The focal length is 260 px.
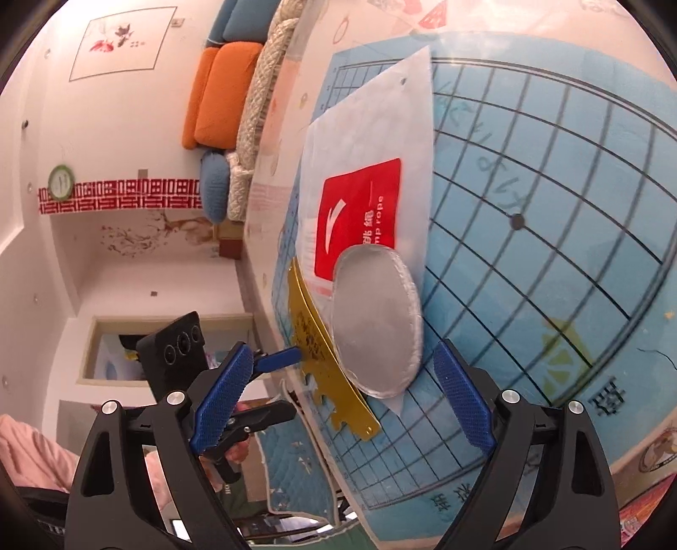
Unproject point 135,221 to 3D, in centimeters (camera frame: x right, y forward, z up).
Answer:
(-262.4, 247.4, 69.1)

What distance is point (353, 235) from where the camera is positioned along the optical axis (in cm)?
18.4

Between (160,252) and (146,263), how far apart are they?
263 mm

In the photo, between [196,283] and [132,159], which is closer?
[132,159]

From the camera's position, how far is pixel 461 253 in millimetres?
110

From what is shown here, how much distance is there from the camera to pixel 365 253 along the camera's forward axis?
0.505ft

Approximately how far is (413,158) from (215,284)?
3183mm

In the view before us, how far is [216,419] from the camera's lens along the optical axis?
2.68 inches

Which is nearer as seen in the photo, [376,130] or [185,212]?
[376,130]

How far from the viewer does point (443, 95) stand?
0.108m

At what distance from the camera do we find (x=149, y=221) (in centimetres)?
257.8

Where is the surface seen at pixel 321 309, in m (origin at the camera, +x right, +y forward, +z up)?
(-0.018, 0.225, -0.029)

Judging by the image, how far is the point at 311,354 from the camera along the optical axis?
24.1 cm

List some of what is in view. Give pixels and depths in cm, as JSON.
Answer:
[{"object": "white pouch", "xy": [372, 140], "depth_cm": 16.2}, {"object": "silver foil lid", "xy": [376, 322], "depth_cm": 14.8}]

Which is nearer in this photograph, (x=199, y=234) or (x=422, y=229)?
(x=422, y=229)

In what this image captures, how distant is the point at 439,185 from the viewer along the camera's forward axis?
11.8cm

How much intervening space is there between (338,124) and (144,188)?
204.7 cm

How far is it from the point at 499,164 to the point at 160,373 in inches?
8.71
